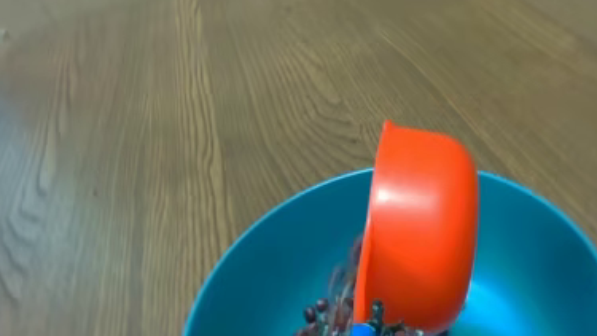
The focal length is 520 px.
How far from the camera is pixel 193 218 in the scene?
0.427m

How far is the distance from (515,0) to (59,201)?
0.531m

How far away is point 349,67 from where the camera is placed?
0.556 m

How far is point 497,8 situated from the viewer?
1.912 feet

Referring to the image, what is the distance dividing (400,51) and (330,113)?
12.7 cm

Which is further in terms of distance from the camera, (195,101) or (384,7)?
(384,7)

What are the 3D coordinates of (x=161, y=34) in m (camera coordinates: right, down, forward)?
(-0.187, -0.186, 0.755)

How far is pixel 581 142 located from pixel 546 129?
3.1cm

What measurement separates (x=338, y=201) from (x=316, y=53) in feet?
1.213

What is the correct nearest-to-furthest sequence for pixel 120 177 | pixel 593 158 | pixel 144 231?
pixel 593 158
pixel 144 231
pixel 120 177

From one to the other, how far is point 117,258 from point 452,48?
378 mm

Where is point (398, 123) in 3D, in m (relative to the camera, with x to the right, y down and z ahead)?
(0.090, -0.040, 0.457)

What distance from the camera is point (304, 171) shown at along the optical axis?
438 millimetres

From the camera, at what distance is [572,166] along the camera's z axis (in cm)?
36.3

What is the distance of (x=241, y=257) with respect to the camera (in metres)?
0.243

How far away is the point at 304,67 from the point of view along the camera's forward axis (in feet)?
1.899

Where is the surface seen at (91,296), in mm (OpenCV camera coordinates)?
(-145, 92, 390)

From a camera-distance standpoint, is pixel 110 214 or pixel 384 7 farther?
pixel 384 7

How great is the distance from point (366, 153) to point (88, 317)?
23.8cm

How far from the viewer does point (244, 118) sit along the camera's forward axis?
0.528 metres

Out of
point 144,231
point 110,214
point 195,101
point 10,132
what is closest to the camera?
point 144,231

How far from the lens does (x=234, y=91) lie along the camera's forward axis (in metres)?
0.574

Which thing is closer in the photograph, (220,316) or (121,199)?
(220,316)
